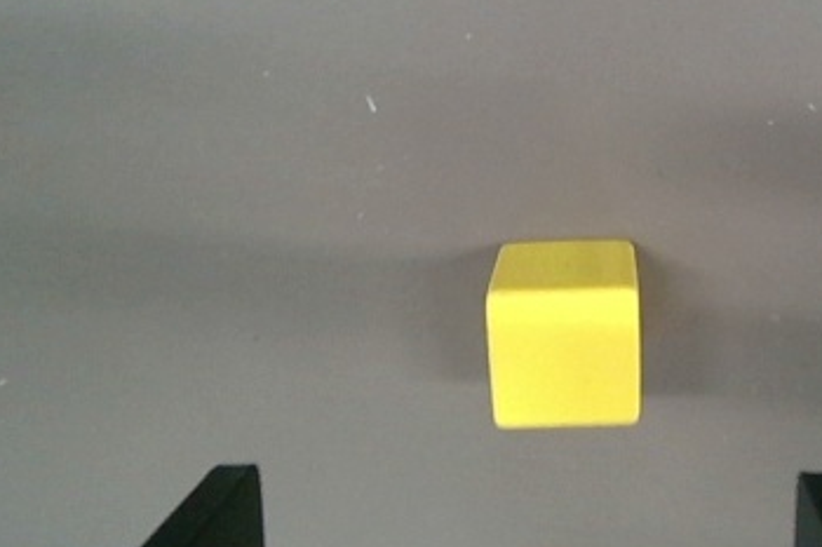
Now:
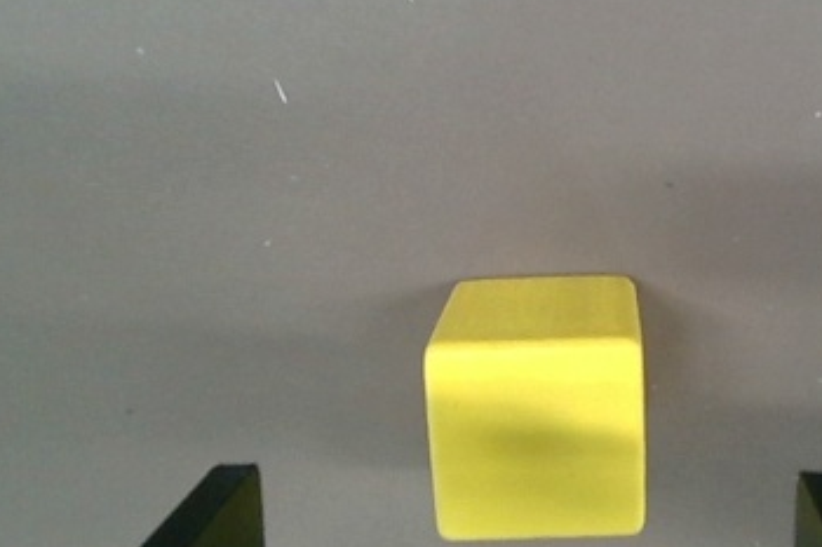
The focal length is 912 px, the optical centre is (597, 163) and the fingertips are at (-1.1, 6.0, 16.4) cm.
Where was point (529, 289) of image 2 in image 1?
[556, 250]
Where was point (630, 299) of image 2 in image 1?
[630, 258]
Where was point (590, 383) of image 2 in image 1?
[601, 323]
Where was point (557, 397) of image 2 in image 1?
[577, 332]
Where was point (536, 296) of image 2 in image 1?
[562, 256]
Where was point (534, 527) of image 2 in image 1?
[562, 419]
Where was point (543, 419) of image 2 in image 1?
[567, 348]
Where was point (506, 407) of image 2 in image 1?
[541, 339]
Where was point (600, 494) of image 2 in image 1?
[607, 398]
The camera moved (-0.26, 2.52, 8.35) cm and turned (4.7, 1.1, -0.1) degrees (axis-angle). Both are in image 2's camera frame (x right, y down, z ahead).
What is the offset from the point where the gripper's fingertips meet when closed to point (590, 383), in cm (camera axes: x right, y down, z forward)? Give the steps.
Match in image 1: (601, 323)
Lens distortion: small, but the point shifts too little to triangulate reliably
Depth by eye ~ 20.3 cm
Right of the camera = (x - centre x) * depth / focal length = (590 - 597) * 20.3 / 912 = -0.2 cm
Down from the camera = (y - centre y) * depth / focal length = (383 - 163) * 20.3 / 912 = 4.9 cm
Offset = (right, down, depth) - fingertips = (-0.2, 4.9, 20.3) - (-1.1, 6.0, 16.4) = (0.9, -1.1, 3.9) cm
Between the fingers? no
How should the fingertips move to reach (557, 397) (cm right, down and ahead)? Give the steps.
Match in image 1: (577, 332)
Lens distortion: small, but the point shifts too little to triangulate reliably
Depth by eye ~ 20.4 cm
Right of the camera = (x - centre x) * depth / focal length = (557 - 597) * 20.4 / 912 = -0.9 cm
Down from the camera = (y - centre y) * depth / focal length = (397 - 163) * 20.4 / 912 = 5.2 cm
Offset = (right, down, depth) - fingertips = (-0.9, 5.2, 20.4) - (-1.1, 6.0, 16.4) = (0.2, -0.8, 4.0) cm
Between the fingers? no
